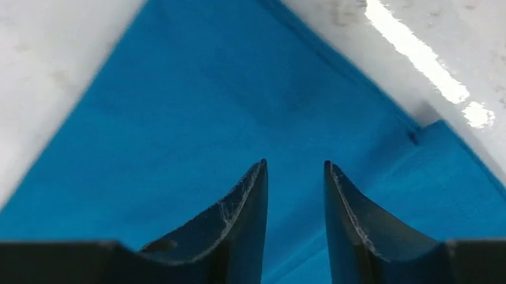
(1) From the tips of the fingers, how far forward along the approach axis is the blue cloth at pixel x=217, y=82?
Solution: Approximately 39 millimeters.
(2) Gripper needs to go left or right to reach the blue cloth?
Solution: Left.
